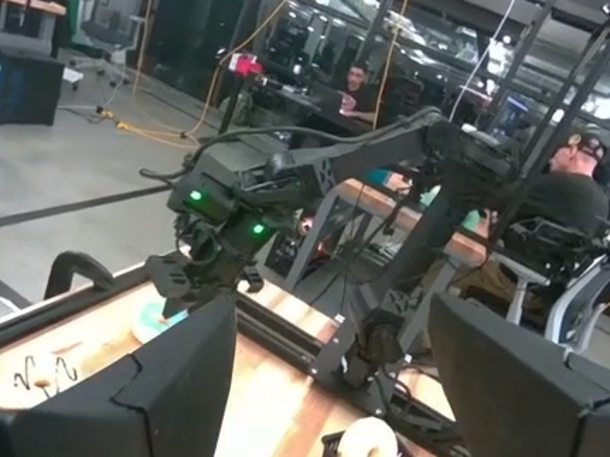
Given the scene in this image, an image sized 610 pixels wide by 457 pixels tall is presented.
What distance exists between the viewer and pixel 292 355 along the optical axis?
72.3 cm

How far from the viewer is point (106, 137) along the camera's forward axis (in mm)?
4017

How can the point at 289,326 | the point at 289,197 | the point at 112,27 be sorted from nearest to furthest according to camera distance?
1. the point at 289,197
2. the point at 289,326
3. the point at 112,27

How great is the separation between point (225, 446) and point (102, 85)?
5.52 m

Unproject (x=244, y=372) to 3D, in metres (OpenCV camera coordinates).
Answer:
(-0.088, 0.209, 0.660)

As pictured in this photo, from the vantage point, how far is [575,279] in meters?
2.09

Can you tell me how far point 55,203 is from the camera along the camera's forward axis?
2.69 meters

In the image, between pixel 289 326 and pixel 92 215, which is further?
pixel 92 215

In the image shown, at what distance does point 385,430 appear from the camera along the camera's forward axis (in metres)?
0.55

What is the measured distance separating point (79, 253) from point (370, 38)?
4068mm

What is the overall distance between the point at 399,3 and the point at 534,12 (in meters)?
1.10

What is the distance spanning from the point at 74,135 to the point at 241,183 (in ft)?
12.48

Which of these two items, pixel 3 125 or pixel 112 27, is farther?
pixel 112 27

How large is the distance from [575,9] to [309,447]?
13.302 feet

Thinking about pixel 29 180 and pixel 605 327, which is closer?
pixel 29 180

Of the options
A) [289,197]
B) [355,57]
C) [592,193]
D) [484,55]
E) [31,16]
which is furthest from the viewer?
[355,57]

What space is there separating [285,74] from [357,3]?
0.94 m

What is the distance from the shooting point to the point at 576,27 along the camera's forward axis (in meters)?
3.49

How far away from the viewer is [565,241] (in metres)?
1.92

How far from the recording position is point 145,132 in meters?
4.61

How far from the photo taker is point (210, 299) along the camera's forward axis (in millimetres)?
612

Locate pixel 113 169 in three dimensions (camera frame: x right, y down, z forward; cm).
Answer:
(-146.8, -45.6, 348.9)

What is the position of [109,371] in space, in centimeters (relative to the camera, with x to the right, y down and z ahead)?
(-2.9, 2.1, 6.7)
